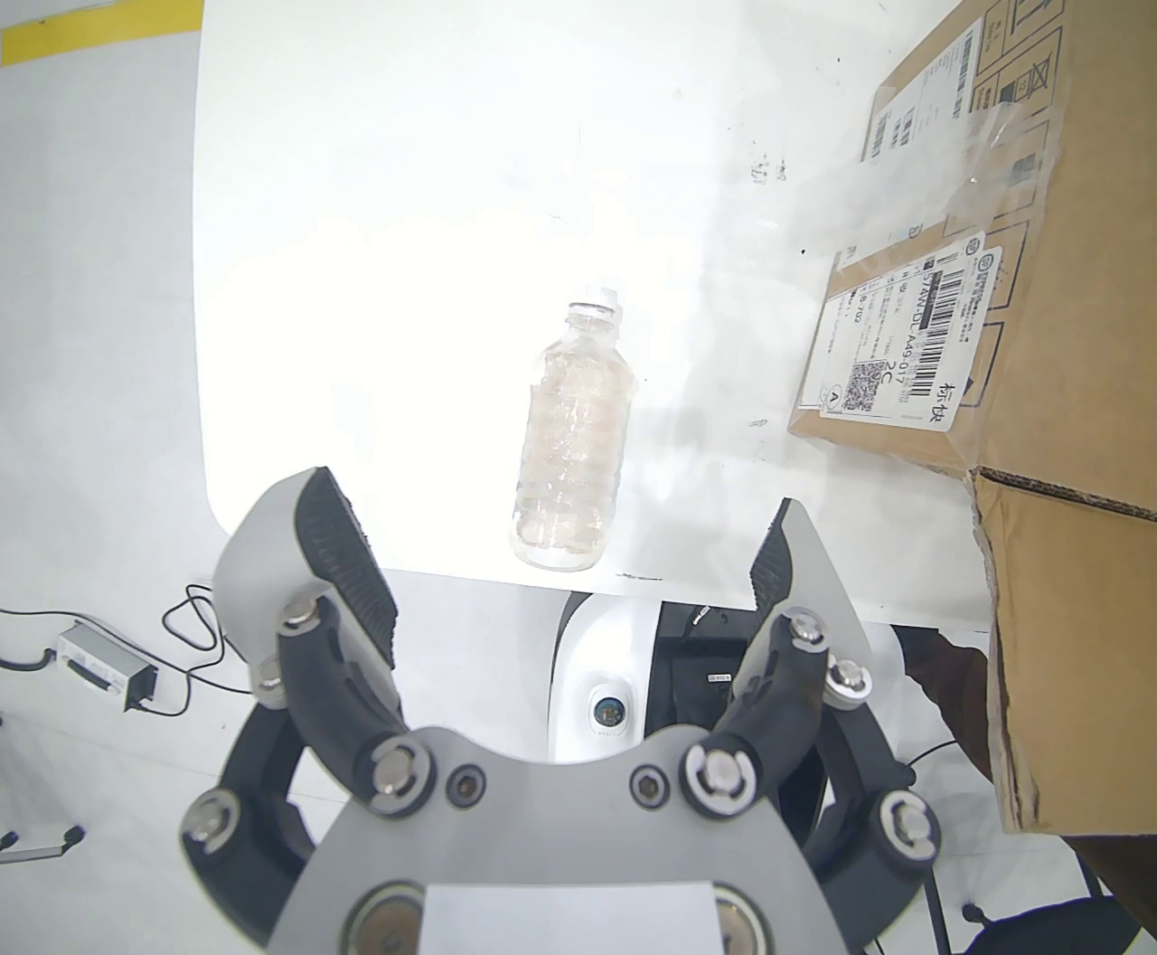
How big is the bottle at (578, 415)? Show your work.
Actual size ≈ 19.9 cm
Edges: (558, 570), (595, 289)
Size in pixels = √((595 − 558)² + (570 − 289)²) = 283 px
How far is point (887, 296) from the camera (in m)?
0.22
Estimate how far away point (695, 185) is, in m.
0.28
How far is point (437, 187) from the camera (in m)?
0.29
